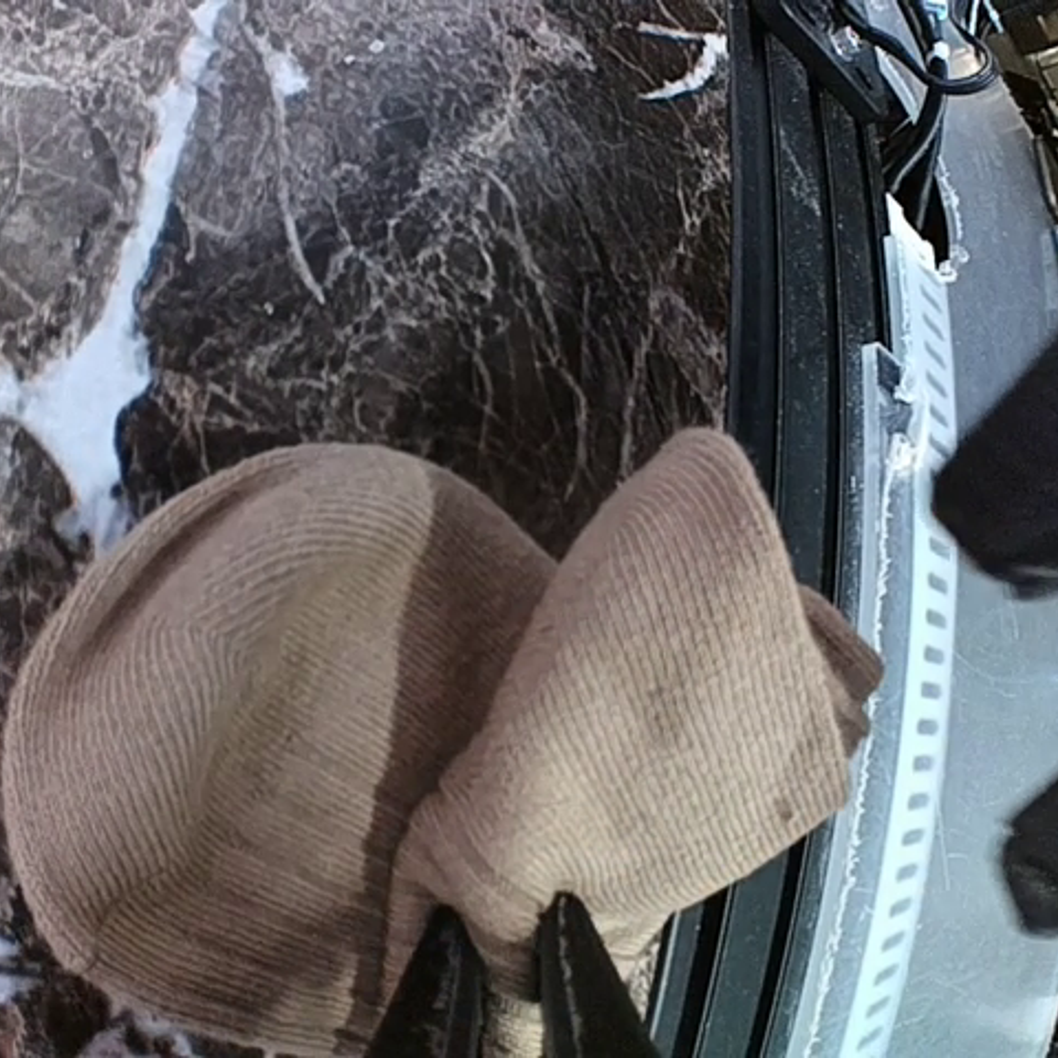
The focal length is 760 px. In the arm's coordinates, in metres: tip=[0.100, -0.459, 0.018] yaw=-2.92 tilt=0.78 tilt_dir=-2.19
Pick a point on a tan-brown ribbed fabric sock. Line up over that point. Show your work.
Tan-brown ribbed fabric sock: pixel (657, 750)
Going straight down, the gripper lands at: (462, 906)
Error right in the picture ≈ 0.005 m
Error up in the picture ≈ 0.029 m
Picture right, in the arm's axes = (cos(yaw), sin(yaw)) = (cos(-2.92), sin(-2.92)) = (-0.976, -0.220)
Picture up, in the arm's axes = (-sin(yaw), cos(yaw)) = (0.220, -0.976)
Move = error right × picture right + error up × picture up = 0.005 × (-0.976, -0.220) + 0.029 × (0.220, -0.976) = (0.002, -0.029) m
Goal = tip + move = (0.100, -0.459) + (0.002, -0.029) = (0.102, -0.488) m
Length of the move = √(0.002² + (-0.029)²) = 0.029 m
Already lined up (within 0.02 m)? 0.029 ≥ 0.02, so no
